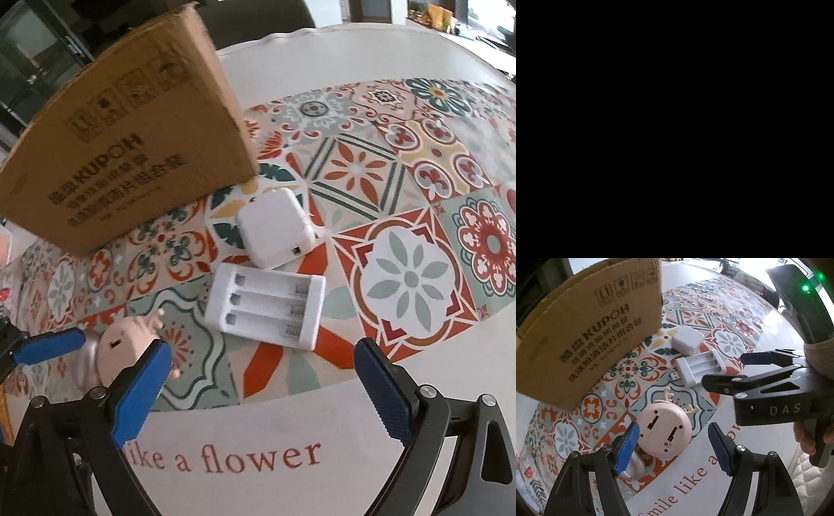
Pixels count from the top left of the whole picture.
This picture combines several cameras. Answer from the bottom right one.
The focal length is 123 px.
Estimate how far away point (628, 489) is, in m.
0.136
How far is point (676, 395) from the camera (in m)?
0.182
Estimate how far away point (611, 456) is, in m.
0.068
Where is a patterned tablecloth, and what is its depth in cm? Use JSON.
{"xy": [731, 343], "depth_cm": 22.0}
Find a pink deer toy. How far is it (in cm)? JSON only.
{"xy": [664, 432], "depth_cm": 13.3}
